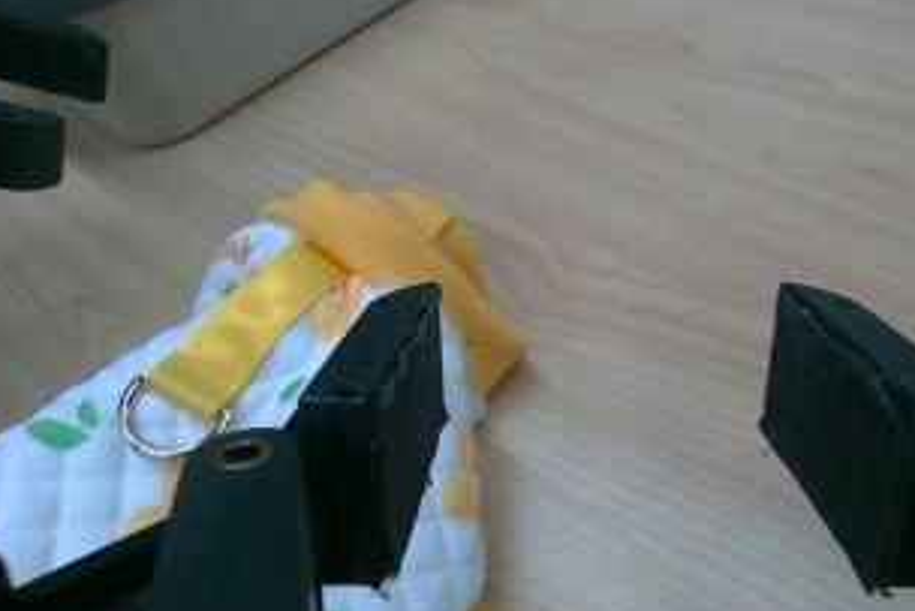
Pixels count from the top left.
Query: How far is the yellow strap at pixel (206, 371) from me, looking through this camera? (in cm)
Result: 16
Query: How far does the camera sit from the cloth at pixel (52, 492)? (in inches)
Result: 6
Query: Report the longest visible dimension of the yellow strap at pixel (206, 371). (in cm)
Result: 5
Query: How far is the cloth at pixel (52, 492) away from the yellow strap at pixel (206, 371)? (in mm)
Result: 39
